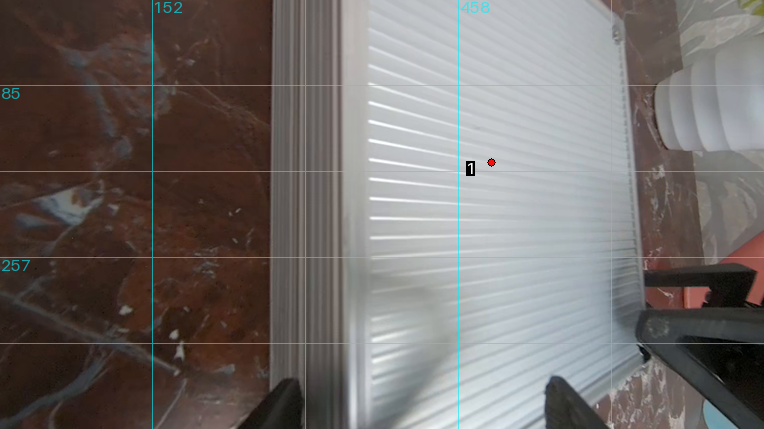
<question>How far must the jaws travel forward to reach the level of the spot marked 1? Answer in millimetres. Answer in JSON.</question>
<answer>{"answer_mm": 57}</answer>
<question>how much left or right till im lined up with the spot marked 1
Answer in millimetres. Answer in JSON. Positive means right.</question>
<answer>{"right_mm": 26}</answer>
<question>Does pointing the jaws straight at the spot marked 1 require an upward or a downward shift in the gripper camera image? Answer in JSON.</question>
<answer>{"answer": "up"}</answer>
